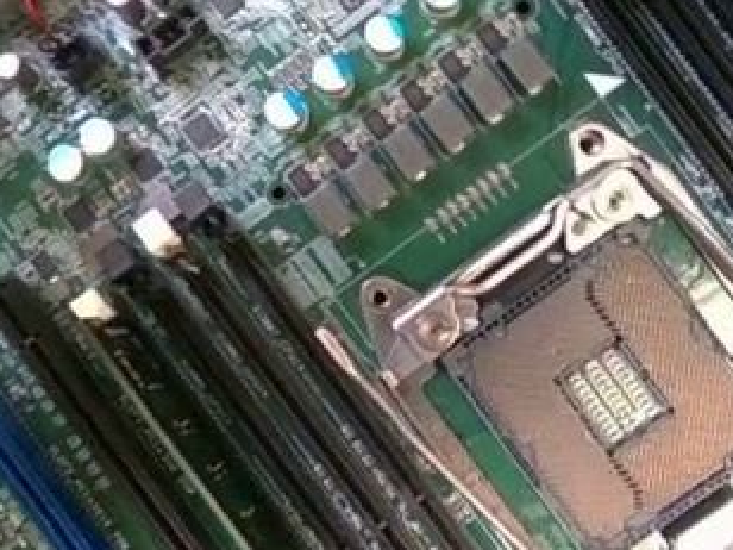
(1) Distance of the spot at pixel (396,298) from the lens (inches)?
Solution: 8.2 in.
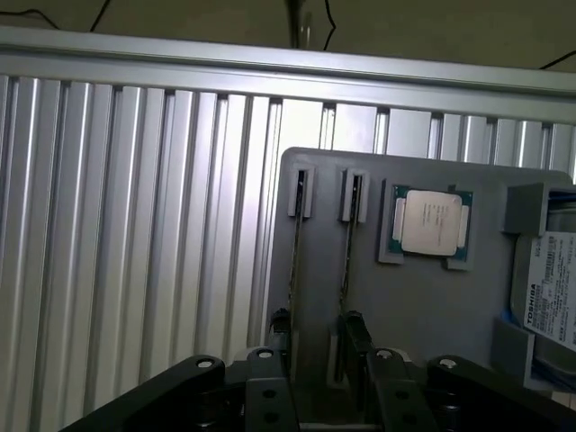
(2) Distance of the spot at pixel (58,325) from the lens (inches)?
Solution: 10.4 in.
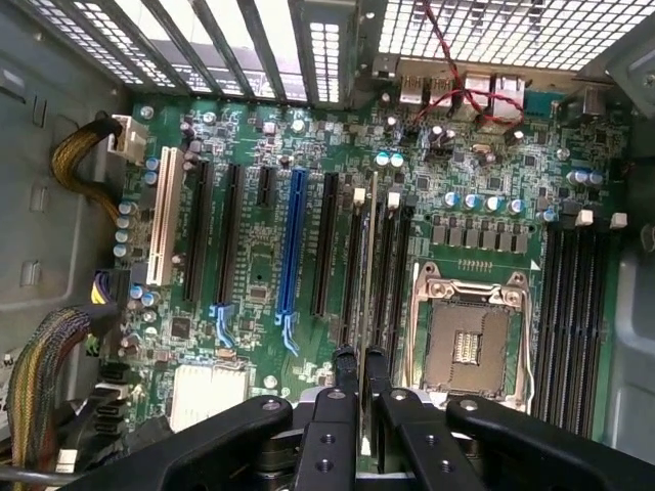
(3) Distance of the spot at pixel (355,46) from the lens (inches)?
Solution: 7.4 in.
